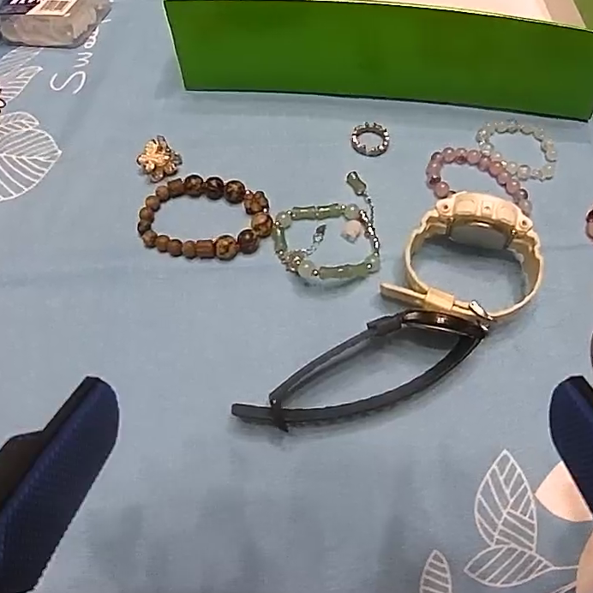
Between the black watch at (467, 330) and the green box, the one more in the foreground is the black watch.
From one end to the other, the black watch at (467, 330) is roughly 105 millimetres.
